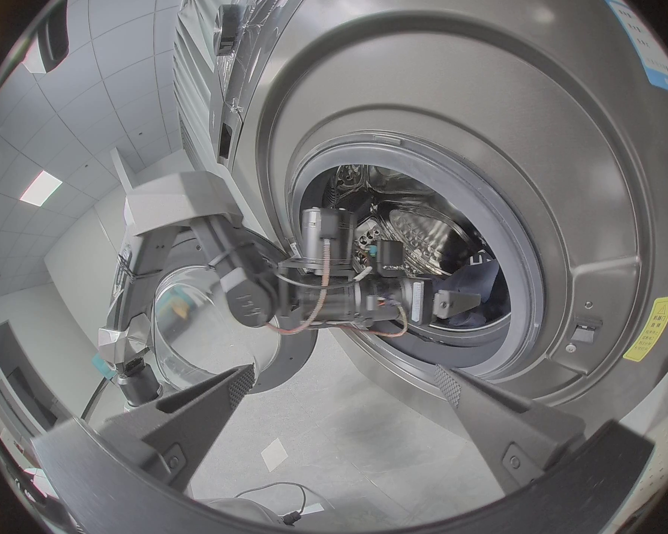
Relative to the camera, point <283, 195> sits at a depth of 27.0 centimetres.
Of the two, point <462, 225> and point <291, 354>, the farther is point <291, 354>.
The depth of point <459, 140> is 8.0 centimetres.
